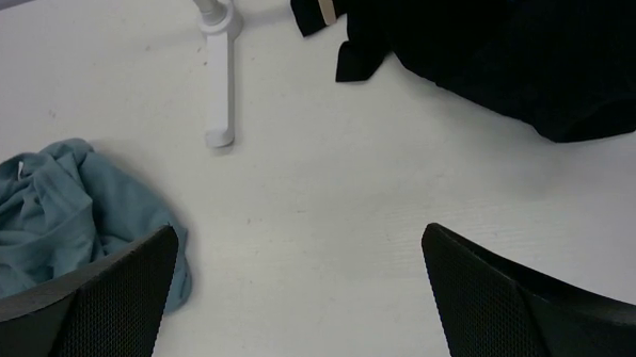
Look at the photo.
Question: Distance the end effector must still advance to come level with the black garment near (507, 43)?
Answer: 19.0 cm

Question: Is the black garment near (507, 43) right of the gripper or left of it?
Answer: right

